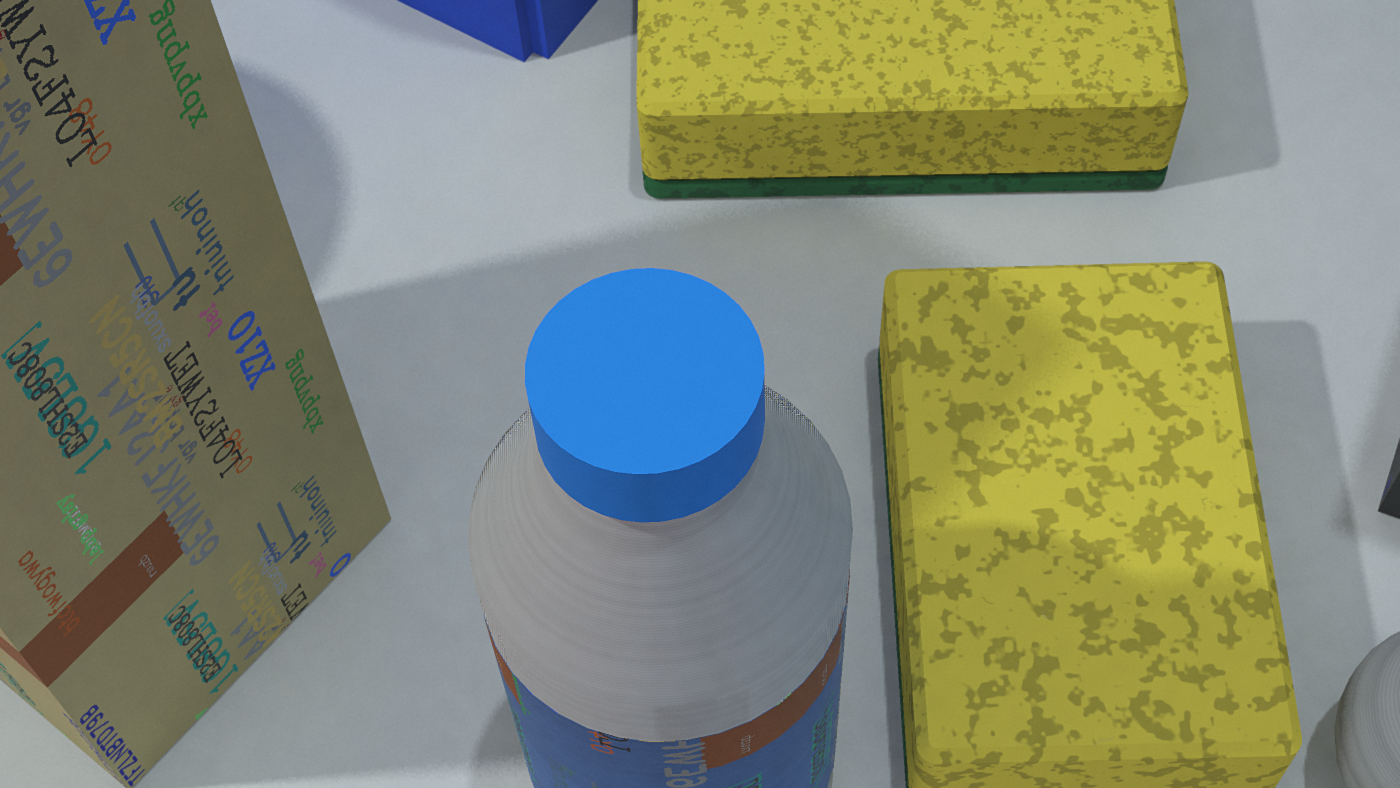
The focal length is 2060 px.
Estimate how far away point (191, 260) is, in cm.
30.3
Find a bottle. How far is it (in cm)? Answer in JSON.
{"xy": [663, 550], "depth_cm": 26.6}
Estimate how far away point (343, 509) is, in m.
0.386
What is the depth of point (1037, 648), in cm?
35.5
